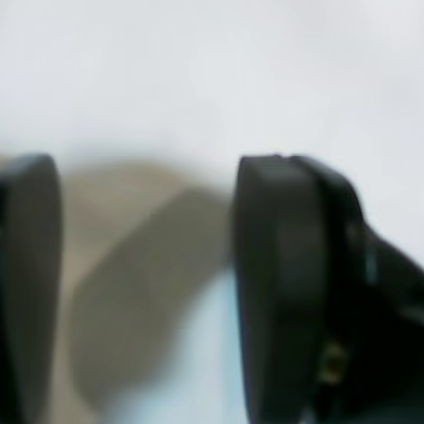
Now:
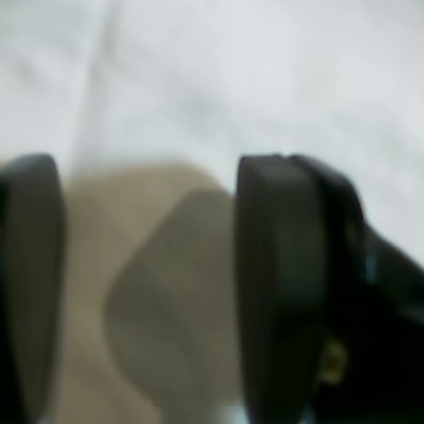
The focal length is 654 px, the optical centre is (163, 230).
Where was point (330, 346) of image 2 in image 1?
on the gripper
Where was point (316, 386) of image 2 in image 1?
on the gripper
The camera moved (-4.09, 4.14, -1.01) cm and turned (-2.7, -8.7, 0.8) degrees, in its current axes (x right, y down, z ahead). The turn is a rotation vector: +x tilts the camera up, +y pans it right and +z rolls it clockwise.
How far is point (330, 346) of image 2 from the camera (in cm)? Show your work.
In image 1: it moves with the camera, so can't triangulate
Estimated depth ≈ 9.1 cm
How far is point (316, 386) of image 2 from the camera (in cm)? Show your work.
In image 1: it moves with the camera, so can't triangulate
Estimated depth ≈ 9.4 cm
